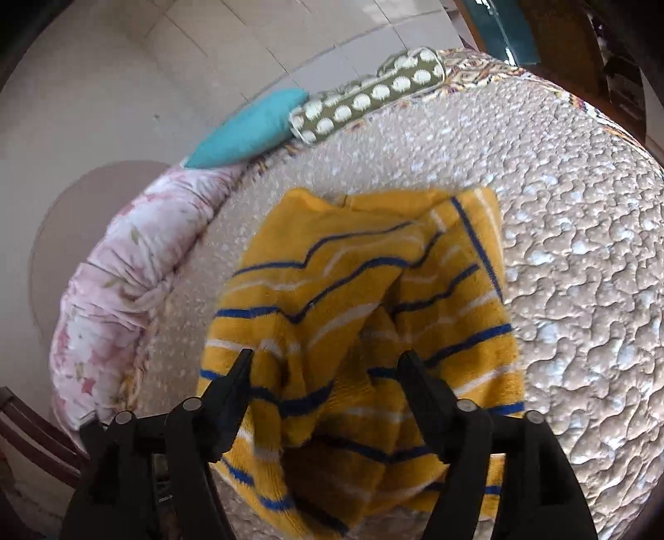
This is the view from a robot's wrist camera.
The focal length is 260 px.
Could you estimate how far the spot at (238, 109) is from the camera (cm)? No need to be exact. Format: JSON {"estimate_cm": 168}
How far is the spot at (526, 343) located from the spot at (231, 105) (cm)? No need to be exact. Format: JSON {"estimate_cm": 237}
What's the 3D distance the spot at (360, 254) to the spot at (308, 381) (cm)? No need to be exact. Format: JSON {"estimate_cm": 10}
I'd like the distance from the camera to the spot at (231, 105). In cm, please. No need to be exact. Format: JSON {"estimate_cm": 165}
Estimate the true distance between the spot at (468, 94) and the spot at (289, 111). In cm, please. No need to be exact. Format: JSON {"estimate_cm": 44}
